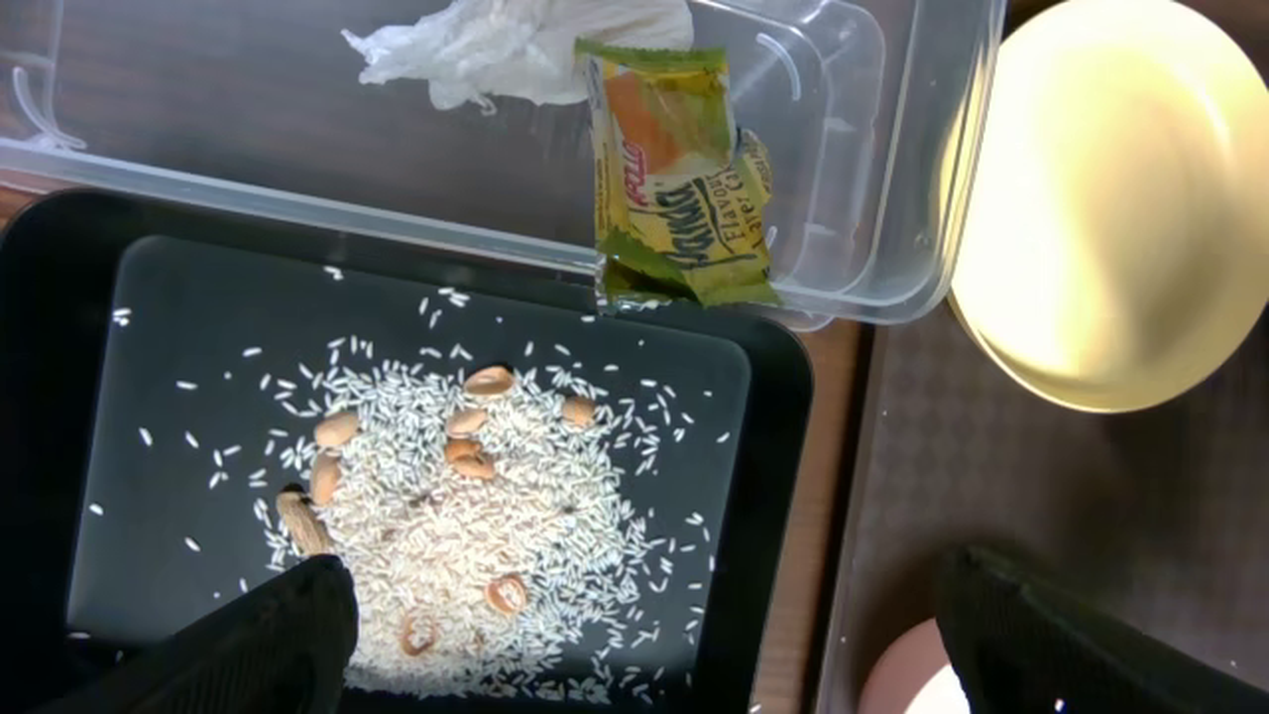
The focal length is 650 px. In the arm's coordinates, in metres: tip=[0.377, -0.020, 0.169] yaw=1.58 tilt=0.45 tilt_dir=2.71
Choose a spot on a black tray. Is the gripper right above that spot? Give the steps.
Black tray: pixel (219, 278)
Where the gripper would land: (552, 419)
Gap right in the picture ≈ -0.124 m
Gap up in the picture ≈ 0.055 m
Picture right, in the arm's axes = (cos(yaw), sin(yaw)) = (cos(1.58), sin(1.58)) = (-0.009, 1.000)
Picture up, in the arm's axes = (-sin(yaw), cos(yaw)) = (-1.000, -0.009)
Move = gap right · picture right + gap up · picture up = -0.124 · (-0.009, 1.000) + 0.055 · (-1.000, -0.009) = (-0.054, -0.124) m
New position = tip + move = (0.377, -0.020) + (-0.054, -0.124) = (0.323, -0.144) m
Distance to move = √((-0.054)² + (-0.124)²) = 0.135 m
Lined up (within 0.02 m)? 0.135 ≥ 0.02, so no
